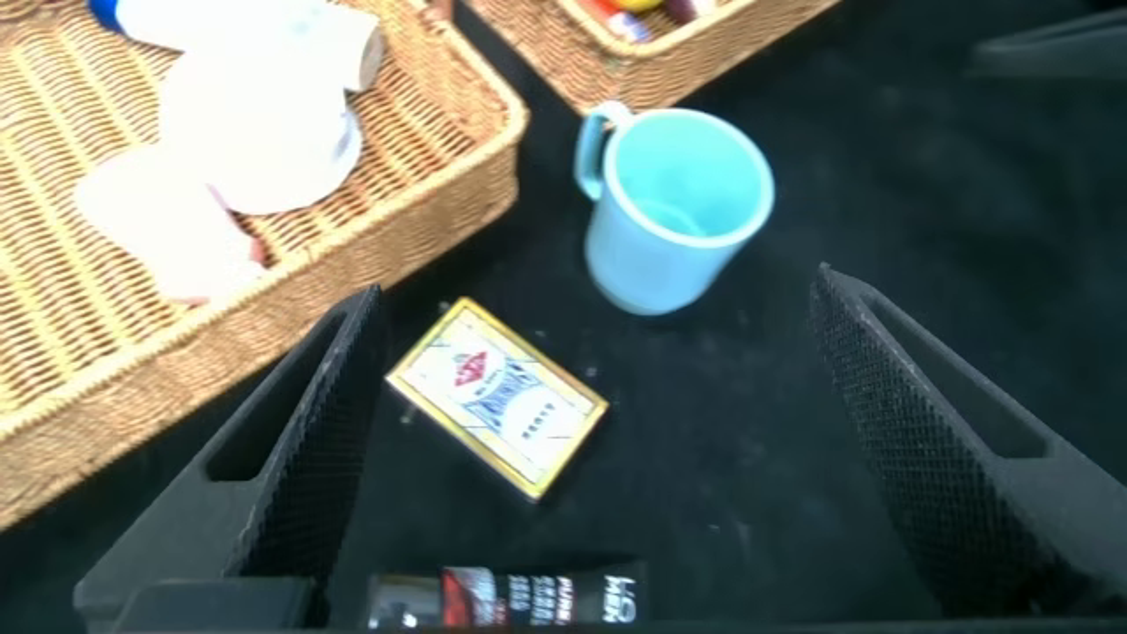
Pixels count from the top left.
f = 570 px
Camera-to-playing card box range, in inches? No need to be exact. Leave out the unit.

11

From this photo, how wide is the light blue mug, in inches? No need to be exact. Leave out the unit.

3

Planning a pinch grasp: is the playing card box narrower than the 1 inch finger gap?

No.

